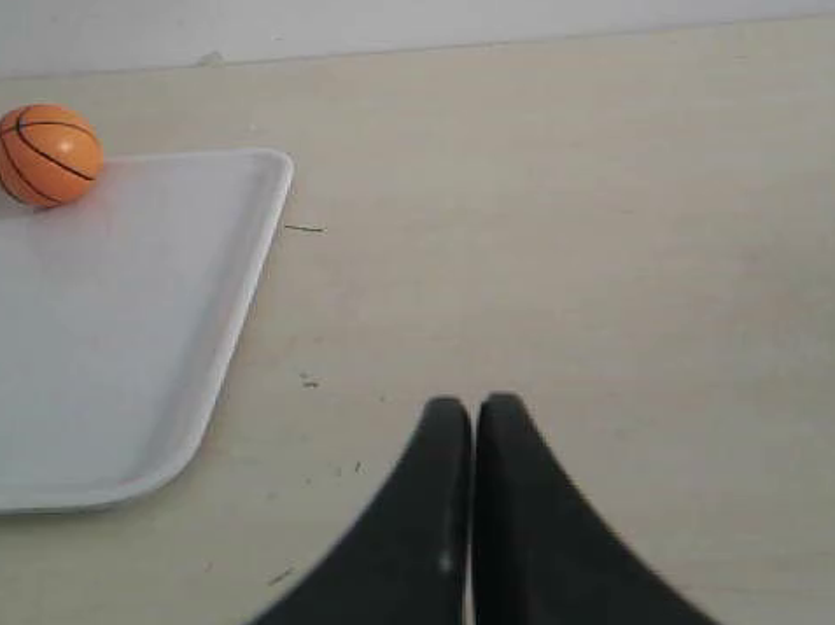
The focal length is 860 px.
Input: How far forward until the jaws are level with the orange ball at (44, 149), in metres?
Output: 0.373 metres.
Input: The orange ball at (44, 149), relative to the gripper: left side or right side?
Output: Left.
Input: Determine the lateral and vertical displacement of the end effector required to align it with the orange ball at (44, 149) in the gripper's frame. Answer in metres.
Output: Left by 0.240 metres; down by 0.054 metres.
